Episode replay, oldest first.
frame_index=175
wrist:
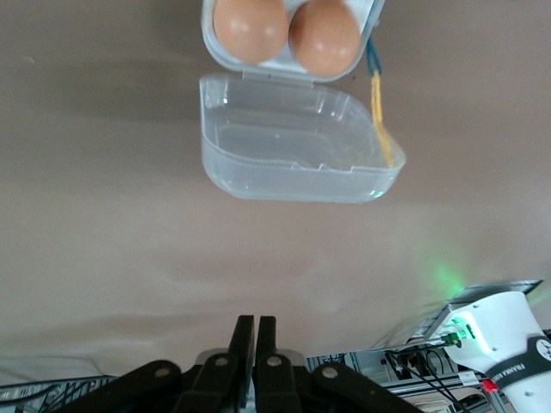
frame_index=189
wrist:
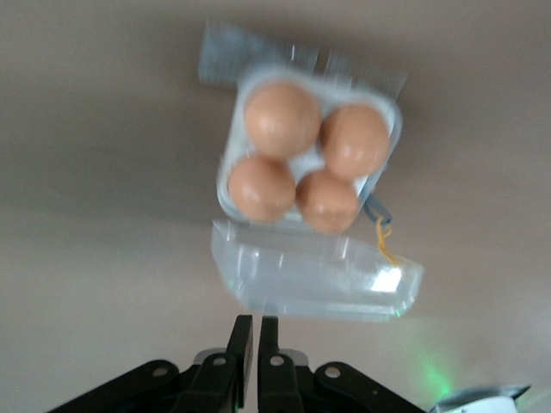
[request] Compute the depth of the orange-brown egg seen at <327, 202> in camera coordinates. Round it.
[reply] 9 inches.
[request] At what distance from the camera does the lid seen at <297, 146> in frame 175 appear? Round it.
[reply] 10 inches.
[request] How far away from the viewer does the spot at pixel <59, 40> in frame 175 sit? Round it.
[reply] 8 inches.
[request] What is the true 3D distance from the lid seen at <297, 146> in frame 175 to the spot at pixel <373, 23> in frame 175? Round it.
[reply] 4 inches.
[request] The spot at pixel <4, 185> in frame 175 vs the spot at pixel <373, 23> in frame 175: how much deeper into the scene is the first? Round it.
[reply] 3 inches.
